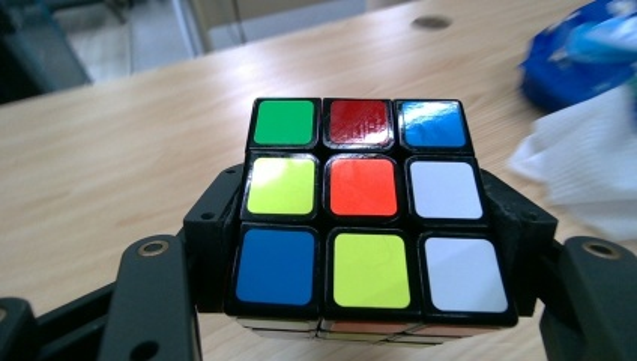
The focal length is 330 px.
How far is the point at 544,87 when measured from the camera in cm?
24.2

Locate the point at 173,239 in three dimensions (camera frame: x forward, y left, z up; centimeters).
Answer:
(7.3, 3.2, -1.3)

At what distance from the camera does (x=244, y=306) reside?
6.7 cm

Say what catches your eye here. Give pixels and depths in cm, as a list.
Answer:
- cube [358,205]: 7.5 cm

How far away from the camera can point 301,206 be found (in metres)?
0.076

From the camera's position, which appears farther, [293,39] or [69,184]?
[293,39]

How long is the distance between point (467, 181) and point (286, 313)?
52 mm

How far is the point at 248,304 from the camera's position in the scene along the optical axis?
0.221ft

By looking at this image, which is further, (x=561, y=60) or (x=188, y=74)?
(x=188, y=74)

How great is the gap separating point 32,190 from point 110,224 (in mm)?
90

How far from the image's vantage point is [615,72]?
0.243 m

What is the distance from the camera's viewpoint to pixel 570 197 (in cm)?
19.1

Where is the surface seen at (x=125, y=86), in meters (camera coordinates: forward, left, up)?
(0.363, 0.216, 0.105)

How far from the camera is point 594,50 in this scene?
251mm

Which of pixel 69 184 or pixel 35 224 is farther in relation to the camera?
pixel 69 184

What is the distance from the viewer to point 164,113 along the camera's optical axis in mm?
314

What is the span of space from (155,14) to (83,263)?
10.469 ft

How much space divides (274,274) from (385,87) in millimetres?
278
